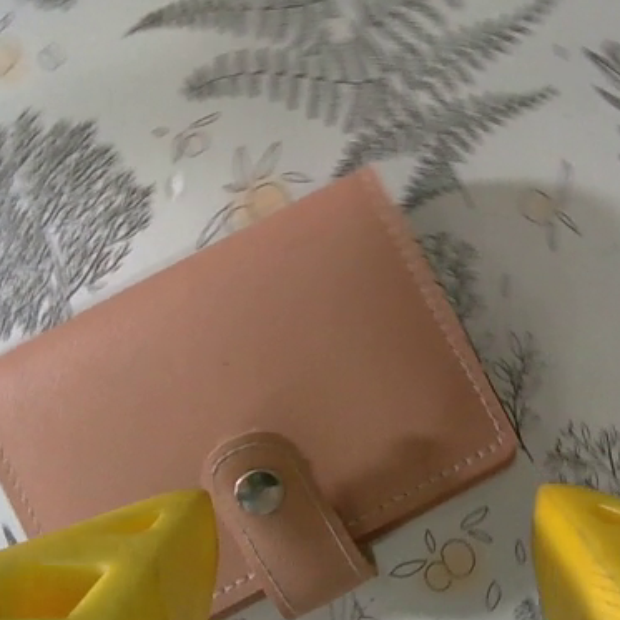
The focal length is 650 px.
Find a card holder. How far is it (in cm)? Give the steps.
Location: (293, 373)
Edge pixels: (162, 272), (332, 599)
Size in the image = sqrt((332 - 162)^2 + (599 - 272)^2) = 369 px
Real size: about 7.9 cm
Distance from the camera = focal length * real size / size in the image = 650 * 7.9 / 369 = 13.9 cm
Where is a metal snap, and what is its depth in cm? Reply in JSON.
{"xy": [260, 489], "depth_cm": 12.9}
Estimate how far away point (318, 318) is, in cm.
14.1
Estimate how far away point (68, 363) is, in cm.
14.2
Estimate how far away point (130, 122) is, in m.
0.17
